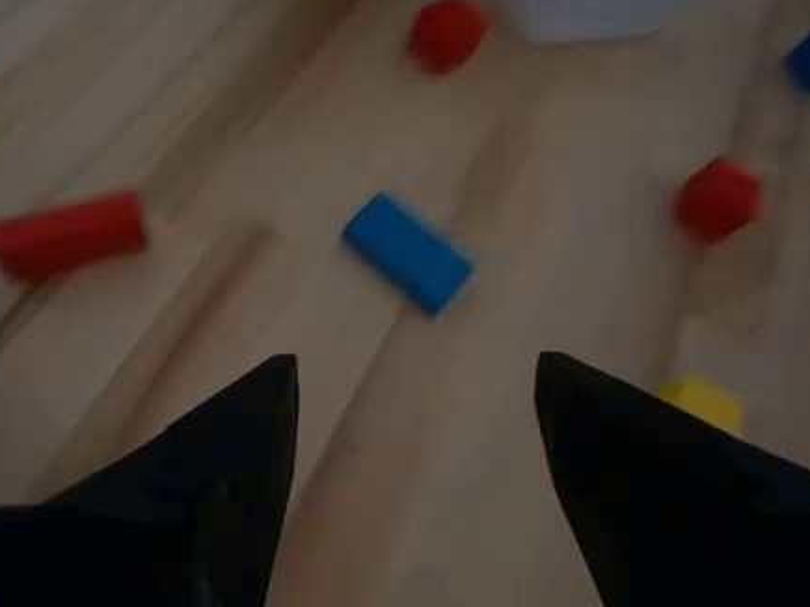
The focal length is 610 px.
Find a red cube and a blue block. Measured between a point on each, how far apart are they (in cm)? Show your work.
Red cube: pixel (719, 205), depth ≈ 33.2 cm
Blue block: pixel (405, 246), depth ≈ 29.0 cm
Offset across the image ≈ 17.9 cm
Depth offset = 33.2 - 29.0 = 4.2 cm
Distance = √(offset across the image² + depth offset²) = √(17.9² + 4.2²) = 18.4 cm
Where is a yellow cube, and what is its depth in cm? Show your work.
Position in the image: (689, 393)
Edges: (672, 383), (742, 420)
Span in the image = √((742 - 672)² + (420 - 383)²) = 79 px
Real span ≈ 3.5 cm
Distance = focal length · real span / span in the image = 610 · 3.5 / 79 = 27.0 cm
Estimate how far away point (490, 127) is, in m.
0.354
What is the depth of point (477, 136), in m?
0.348
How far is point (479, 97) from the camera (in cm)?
36.1
